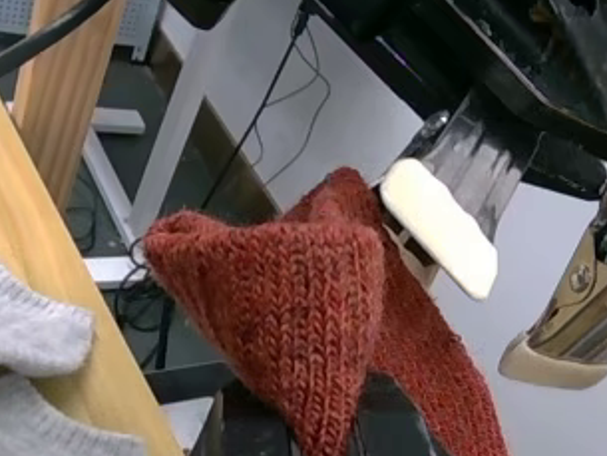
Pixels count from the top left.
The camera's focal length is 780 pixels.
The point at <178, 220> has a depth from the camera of 3.7 in.
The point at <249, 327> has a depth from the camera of 3.1 in.
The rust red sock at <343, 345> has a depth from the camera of 3.0 in.
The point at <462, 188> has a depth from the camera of 5.2 in.
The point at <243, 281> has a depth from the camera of 3.1 in.
